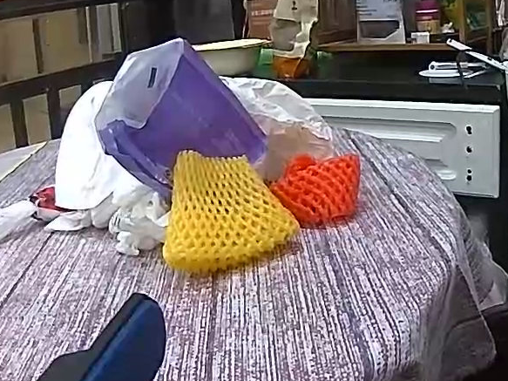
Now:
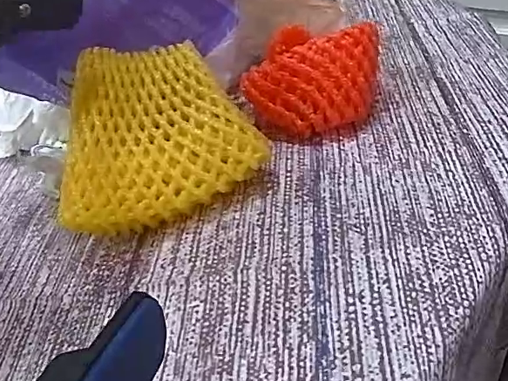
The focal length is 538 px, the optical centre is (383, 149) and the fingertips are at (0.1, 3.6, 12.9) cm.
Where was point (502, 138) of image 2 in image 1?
[440, 222]
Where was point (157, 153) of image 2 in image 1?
[231, 220]
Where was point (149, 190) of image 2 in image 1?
[228, 241]
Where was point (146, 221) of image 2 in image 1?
[222, 262]
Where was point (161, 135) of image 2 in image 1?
[233, 210]
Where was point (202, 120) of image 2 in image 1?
[257, 203]
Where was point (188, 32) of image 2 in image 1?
[238, 151]
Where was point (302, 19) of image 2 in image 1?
[305, 151]
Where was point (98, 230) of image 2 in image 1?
[187, 267]
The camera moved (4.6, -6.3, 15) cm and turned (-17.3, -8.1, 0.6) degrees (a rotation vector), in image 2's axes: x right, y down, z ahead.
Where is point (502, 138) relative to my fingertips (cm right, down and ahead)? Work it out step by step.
Same point in image 1: (440, 222)
Lens distortion: small
With the camera's turn undone = (440, 222) rotated by (17.3, 8.1, -0.6) degrees = (520, 57)
Disparity in y = 57 - 138 = -81 px
Pixels from centre = 57 - 149 = -92 px
Depth = (focal length × move down - pixels from centre × move ahead) / disparity = (538 × (-6.3) - (-92) × 15) / (-81) = (-3389.4 - (-1380)) / (-81) = -2009.4 / (-81) = 24.8 cm
Right of the camera = (x - centre x) × depth / focal length = (502 - 383) × 24.8 / 538 = 5.5 cm
Down from the camera = (y - centre y) × depth / focal length = (138 - 149) × 24.8 / 538 = -0.5 cm
From the fingertips = (right, down, depth) - fingertips = (5.5, -0.5, 24.8) - (0.1, 3.6, 12.9) = (5.4, -4.1, 11.9) cm
Would the fingertips close on that exact spot? no
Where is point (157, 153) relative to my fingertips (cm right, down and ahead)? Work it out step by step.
Same point in image 1: (231, 220)
Lens distortion: large, but it has little effect on this depth
With the camera's turn undone = (231, 220) rotated by (17.3, 8.1, -0.6) degrees = (310, 57)
Disparity in x = 310 - 157 = 153 px
Pixels from centre = 310 - 383 = -73 px
Depth = (focal length × move right - pixels from centre × move ahead) / disparity = (538 × 4.6 - (-73) × 15) / 153 = (2474.8 - (-1095)) / 153 = 3569.8 / 153 = 23.3 cm
Right of the camera ≈ -10.4 cm
Down from the camera ≈ 0.2 cm
From the fingertips = (right, down, depth) - fingertips = (-10.4, 0.2, 23.3) - (0.1, 3.6, 12.9) = (-10.5, -3.4, 10.4) cm
Would the fingertips close on that exact spot? no
